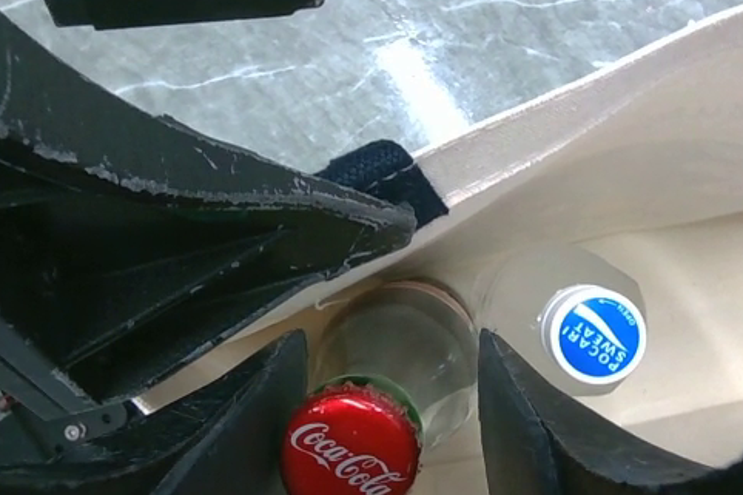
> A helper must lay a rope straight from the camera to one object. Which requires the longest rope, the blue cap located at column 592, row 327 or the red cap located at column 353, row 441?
the blue cap
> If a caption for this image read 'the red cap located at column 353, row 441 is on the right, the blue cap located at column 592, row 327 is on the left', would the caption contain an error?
yes
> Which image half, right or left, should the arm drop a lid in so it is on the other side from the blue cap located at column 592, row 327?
left
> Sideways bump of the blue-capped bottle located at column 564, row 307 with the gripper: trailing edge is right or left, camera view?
left
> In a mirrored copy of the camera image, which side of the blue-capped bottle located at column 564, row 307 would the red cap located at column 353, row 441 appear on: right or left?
right
